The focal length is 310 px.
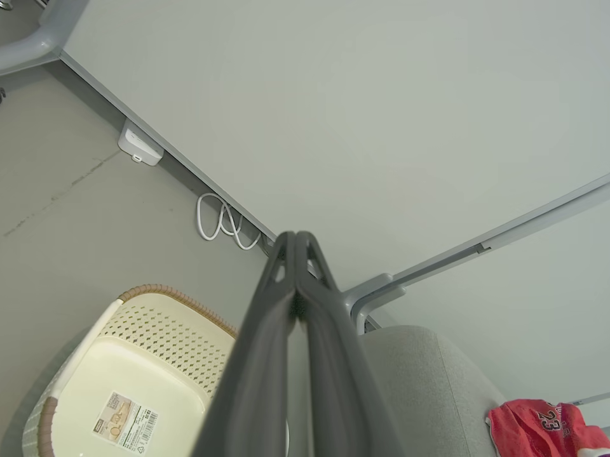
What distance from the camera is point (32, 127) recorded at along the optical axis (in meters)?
0.534

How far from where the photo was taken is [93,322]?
470 mm

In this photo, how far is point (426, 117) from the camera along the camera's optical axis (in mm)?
612

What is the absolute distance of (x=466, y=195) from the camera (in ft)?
2.361

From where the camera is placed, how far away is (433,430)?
51.2cm

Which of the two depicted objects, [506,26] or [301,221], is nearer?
[506,26]

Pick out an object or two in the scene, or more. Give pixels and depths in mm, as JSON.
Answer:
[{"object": "red clothing", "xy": [539, 429], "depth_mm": 515}, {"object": "basket", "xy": [153, 343], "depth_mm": 486}]

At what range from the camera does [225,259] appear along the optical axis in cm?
76.0

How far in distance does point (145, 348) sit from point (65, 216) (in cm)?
26.1

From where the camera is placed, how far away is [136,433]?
435 millimetres

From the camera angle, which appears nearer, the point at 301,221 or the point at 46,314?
the point at 46,314

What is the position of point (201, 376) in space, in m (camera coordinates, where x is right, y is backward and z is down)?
(-0.173, -0.523, 0.249)

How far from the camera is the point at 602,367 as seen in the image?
113.6 cm

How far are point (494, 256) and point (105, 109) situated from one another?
103.8cm

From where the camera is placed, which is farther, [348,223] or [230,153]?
[348,223]

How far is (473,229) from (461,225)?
3.6 cm

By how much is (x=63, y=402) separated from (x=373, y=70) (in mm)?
698

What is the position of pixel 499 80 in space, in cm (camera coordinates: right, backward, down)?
(36.0, -55.9, -27.4)
